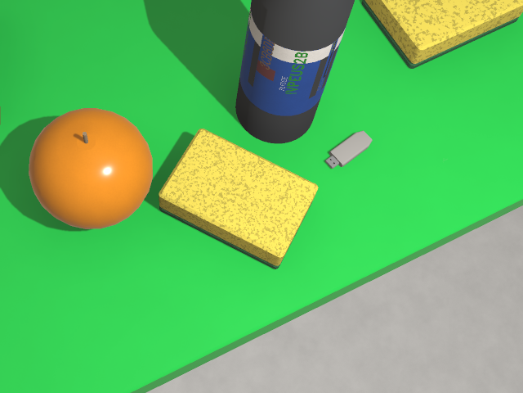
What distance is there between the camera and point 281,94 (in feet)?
1.568

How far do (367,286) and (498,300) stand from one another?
27.1cm

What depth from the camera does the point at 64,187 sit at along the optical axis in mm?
438

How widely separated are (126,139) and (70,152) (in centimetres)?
3.5

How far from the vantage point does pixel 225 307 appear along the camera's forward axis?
0.483 meters

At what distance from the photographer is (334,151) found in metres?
0.535

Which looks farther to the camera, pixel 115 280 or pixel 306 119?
pixel 306 119

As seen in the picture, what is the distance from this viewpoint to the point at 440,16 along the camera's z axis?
1.869 ft

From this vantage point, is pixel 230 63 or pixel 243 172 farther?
pixel 230 63

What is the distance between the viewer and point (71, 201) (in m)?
0.441

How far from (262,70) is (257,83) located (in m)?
0.017

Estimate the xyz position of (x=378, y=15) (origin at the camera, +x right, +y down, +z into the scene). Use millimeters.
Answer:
(94, -145, 585)

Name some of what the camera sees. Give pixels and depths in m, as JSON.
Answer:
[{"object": "plug", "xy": [349, 149], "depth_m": 0.537}]

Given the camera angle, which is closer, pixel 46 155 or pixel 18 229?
pixel 46 155

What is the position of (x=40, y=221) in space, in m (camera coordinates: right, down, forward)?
(-0.149, 0.017, 0.493)

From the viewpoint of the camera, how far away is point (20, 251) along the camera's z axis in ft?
1.583

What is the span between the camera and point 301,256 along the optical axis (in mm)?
504

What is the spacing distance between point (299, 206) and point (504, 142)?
18.3 centimetres
